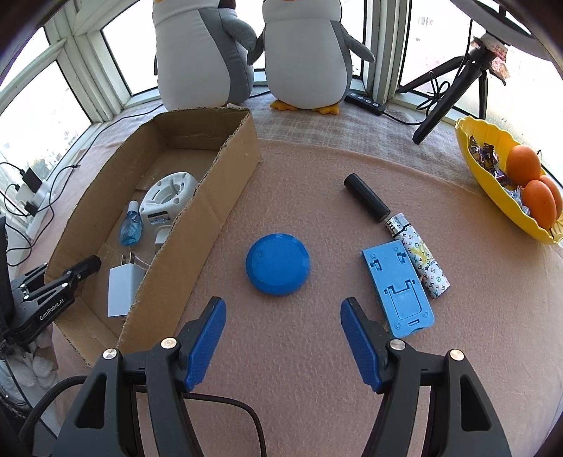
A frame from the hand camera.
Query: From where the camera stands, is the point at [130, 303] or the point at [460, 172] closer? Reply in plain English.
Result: The point at [130, 303] is closest.
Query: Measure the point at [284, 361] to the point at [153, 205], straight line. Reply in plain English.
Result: My estimate is 15.8 centimeters.
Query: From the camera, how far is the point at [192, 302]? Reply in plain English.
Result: I'd estimate 17.1 centimeters.
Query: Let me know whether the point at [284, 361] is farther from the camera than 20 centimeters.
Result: No.
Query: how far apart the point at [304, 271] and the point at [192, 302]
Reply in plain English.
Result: ~9.9 centimeters
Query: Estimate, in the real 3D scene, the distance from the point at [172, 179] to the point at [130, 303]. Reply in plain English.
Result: About 11.6 centimeters apart.
